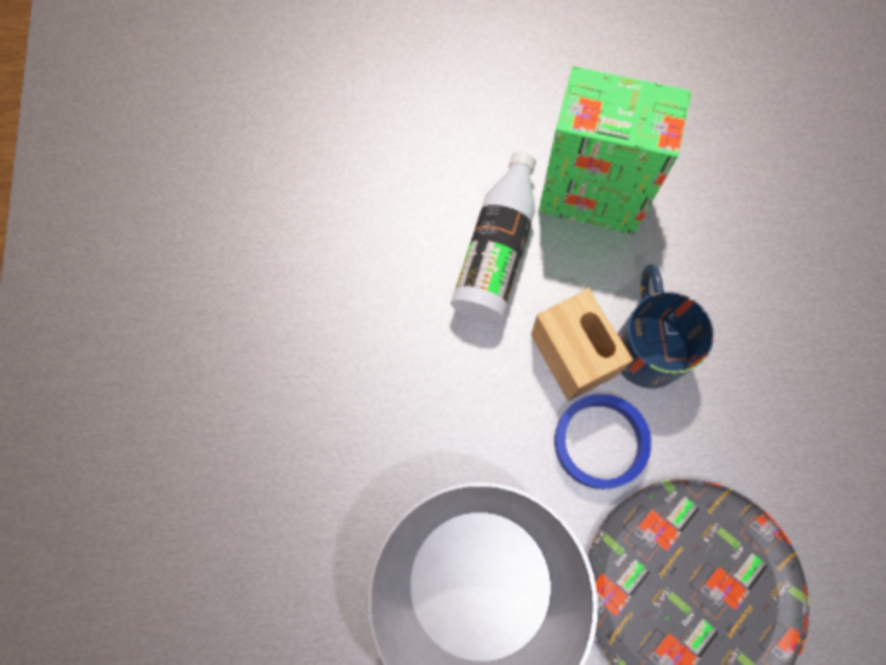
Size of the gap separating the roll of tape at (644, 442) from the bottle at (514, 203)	4.4 inches
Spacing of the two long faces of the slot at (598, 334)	0.8 inches
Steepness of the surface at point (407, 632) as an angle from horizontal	75 degrees
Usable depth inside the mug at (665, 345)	3.1 inches
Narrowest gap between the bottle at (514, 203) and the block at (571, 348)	1.2 inches
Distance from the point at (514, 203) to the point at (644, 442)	11.0 inches
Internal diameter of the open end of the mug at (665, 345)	3.1 inches
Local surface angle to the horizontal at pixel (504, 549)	0 degrees
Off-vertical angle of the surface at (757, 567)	90 degrees
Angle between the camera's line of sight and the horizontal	74 degrees
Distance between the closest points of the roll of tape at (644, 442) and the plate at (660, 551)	0.4 inches
